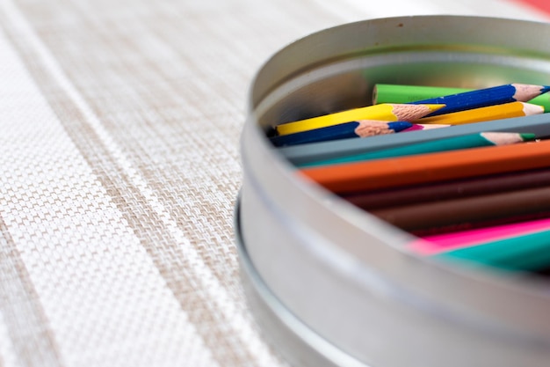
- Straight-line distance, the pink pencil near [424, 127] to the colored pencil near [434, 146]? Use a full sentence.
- Taking depth into account, the pink pencil near [424, 127] and the colored pencil near [434, 146] are 2.7cm apart.
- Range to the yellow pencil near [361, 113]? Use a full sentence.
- The camera sees the yellow pencil near [361, 113] at a depth of 41.5cm.
